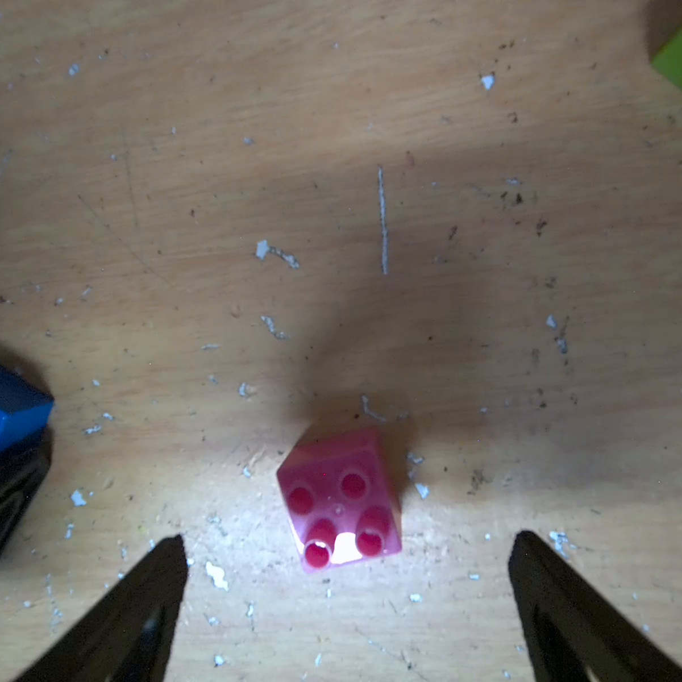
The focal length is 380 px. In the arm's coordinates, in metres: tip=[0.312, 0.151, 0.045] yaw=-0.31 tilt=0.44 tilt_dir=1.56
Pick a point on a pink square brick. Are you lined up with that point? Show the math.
Pink square brick: pixel (333, 479)
Where the gripper would land: (346, 520)
Error right in the picture ≈ -0.005 m
Error up in the picture ≈ 0.011 m
Picture right, in the arm's axes = (cos(yaw), sin(yaw)) = (cos(-0.31), sin(-0.31)) = (0.952, -0.305)
Picture up, in the arm's axes = (-sin(yaw), cos(yaw)) = (0.305, 0.952)
Move = error right * picture right + error up * picture up = -0.005 * (0.952, -0.305) + 0.011 * (0.305, 0.952) = (-0.001, 0.012) m
Goal = tip + move = (0.312, 0.151) + (-0.001, 0.012) = (0.311, 0.163) m
Length of the move = sqrt((-0.001)^2 + 0.012^2) = 0.012 m
Lined up (within 0.02 m)? 0.012 < 0.02, so yes
